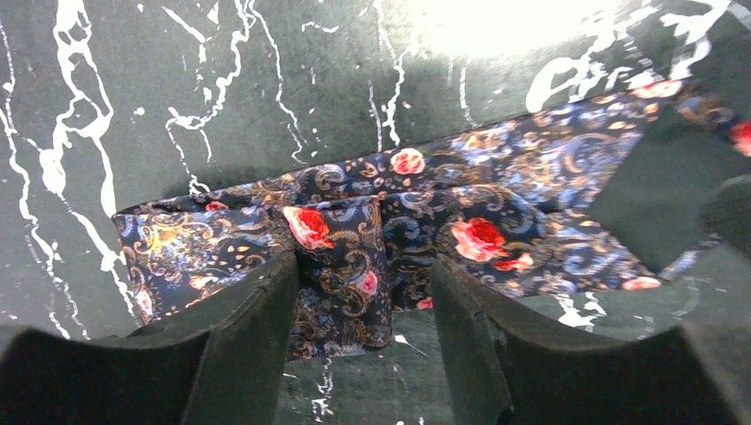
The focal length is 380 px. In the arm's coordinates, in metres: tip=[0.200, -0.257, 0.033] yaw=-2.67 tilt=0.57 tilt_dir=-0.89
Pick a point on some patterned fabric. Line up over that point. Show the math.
Patterned fabric: at (481, 195)
Spot straight below the gripper: (362, 261)
Offset right in the picture ≈ 0.043 m
Offset up in the picture ≈ 0.029 m
Picture right, in the arm's axes = (cos(yaw), sin(yaw)) = (cos(-2.67), sin(-2.67)) = (-0.891, -0.454)
Picture up, in the arm's axes = (-sin(yaw), cos(yaw)) = (0.454, -0.891)
Move = offset right × picture right + offset up × picture up = 0.043 × (-0.891, -0.454) + 0.029 × (0.454, -0.891) = (-0.025, -0.045) m
New position = tip + move = (0.200, -0.257) + (-0.025, -0.045) = (0.175, -0.302) m
Distance to move = √((-0.025)² + (-0.045)²) = 0.051 m
Lined up already (within 0.02 m)? 0.051 ≥ 0.02, so no
